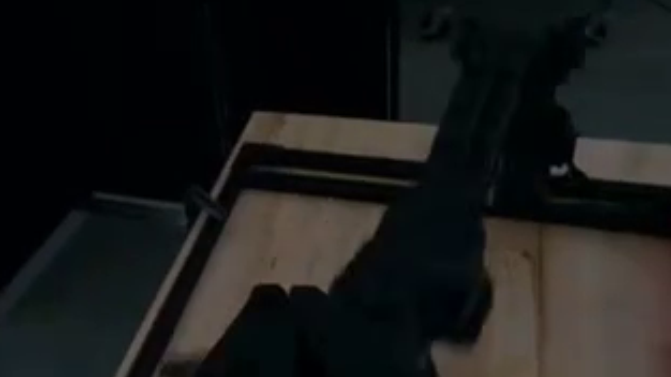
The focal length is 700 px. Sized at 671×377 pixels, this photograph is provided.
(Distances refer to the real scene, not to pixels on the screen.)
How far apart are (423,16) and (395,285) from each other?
2.98 m

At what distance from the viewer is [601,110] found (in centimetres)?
262.4

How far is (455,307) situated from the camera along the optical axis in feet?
1.29

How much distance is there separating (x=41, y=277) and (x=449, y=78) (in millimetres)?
1719

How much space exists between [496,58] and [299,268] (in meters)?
0.43

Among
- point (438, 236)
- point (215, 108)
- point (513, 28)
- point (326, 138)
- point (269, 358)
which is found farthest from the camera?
point (215, 108)

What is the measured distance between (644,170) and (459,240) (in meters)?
0.64

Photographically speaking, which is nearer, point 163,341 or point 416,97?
point 163,341

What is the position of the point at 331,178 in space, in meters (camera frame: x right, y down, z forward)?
(-0.009, -0.013, 0.972)

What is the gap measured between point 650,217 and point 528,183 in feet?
0.47

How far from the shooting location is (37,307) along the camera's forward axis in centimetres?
193.5

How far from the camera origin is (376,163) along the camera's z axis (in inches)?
39.17

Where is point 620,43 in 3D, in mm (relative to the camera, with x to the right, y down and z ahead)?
(1123, -577, 2985)

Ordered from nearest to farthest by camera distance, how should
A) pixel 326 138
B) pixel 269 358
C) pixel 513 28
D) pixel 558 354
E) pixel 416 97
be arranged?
pixel 269 358, pixel 513 28, pixel 558 354, pixel 326 138, pixel 416 97

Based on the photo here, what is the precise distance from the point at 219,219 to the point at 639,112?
2.11 metres

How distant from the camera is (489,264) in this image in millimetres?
855

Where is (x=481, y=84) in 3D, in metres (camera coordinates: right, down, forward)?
(0.096, -0.070, 0.489)

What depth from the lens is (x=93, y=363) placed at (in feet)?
5.86

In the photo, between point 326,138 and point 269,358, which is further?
point 326,138

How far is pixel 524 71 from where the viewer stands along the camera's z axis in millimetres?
504

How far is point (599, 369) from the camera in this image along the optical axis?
29.19 inches

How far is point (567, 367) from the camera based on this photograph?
2.440 ft

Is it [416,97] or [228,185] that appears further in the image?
[416,97]
